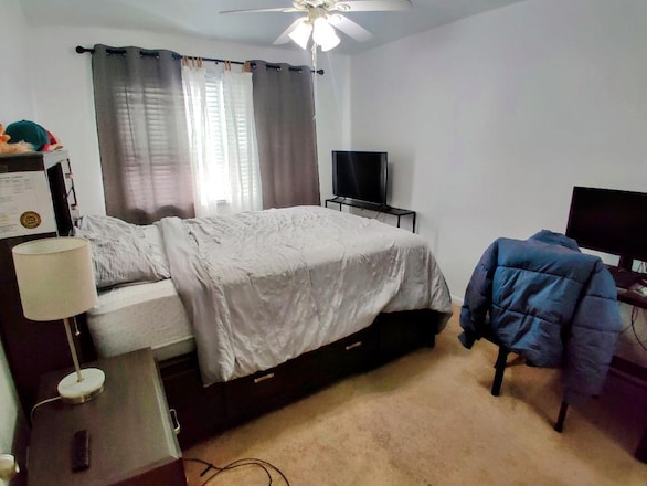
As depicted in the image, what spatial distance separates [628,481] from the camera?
1583mm

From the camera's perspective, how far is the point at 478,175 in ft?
9.45

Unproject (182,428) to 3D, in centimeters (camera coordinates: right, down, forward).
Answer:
(-68, 90, 173)

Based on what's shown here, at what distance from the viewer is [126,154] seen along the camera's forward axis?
10.3 feet

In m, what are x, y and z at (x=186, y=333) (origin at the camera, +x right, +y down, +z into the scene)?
(-0.66, 0.43, 1.69)

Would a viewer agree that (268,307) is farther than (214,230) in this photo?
No

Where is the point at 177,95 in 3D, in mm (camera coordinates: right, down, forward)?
(-1357, -1373, 3238)

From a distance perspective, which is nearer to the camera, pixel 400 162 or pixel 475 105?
pixel 475 105

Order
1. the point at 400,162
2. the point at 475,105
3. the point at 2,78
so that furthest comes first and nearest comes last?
the point at 400,162
the point at 475,105
the point at 2,78

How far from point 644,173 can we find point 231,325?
2497 mm

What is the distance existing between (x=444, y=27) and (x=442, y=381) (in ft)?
9.25

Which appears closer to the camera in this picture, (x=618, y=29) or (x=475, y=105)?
(x=618, y=29)

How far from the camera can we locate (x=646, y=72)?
6.37 ft

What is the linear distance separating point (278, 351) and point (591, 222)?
1975 millimetres

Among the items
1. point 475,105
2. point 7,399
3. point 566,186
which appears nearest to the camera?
point 7,399

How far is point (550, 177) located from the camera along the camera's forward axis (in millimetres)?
2439

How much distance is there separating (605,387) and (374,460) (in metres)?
1.61

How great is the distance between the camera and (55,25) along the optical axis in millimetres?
2835

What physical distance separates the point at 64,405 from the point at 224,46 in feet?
11.0

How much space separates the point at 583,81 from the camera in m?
2.19

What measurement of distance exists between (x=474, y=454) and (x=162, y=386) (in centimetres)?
150

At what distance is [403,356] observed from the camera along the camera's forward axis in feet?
8.19

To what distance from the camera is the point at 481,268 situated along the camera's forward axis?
1.97 metres
